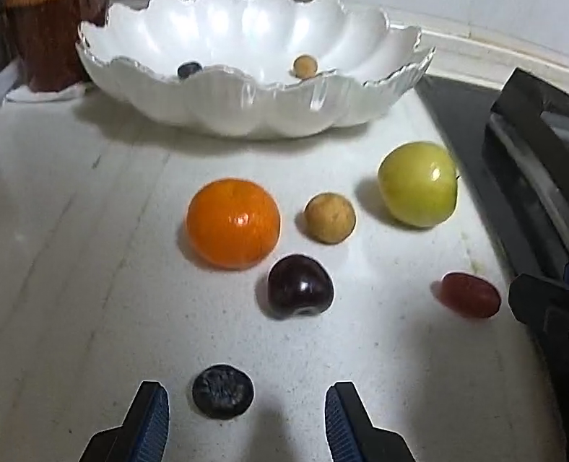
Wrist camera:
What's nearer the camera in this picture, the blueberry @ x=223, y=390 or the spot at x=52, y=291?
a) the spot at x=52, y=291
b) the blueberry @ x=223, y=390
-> b
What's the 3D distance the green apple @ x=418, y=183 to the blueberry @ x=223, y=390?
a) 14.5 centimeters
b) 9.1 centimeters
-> a
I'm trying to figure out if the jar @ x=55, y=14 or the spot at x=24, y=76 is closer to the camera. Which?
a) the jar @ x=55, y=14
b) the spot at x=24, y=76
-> a
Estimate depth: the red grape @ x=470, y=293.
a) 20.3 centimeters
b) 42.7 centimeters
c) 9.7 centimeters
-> a
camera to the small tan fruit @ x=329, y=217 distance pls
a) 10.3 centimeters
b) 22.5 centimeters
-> b
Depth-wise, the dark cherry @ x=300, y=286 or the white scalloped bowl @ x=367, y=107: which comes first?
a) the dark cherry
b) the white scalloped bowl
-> a
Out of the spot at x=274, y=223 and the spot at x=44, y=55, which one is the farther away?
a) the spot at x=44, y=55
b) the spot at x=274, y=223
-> a
